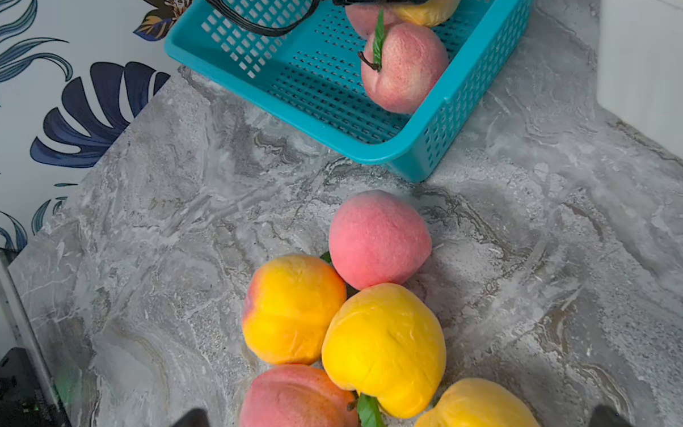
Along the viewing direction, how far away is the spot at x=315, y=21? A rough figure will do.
521 mm
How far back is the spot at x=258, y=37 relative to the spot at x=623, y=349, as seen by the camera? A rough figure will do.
277 mm
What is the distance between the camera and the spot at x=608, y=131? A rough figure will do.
281 mm
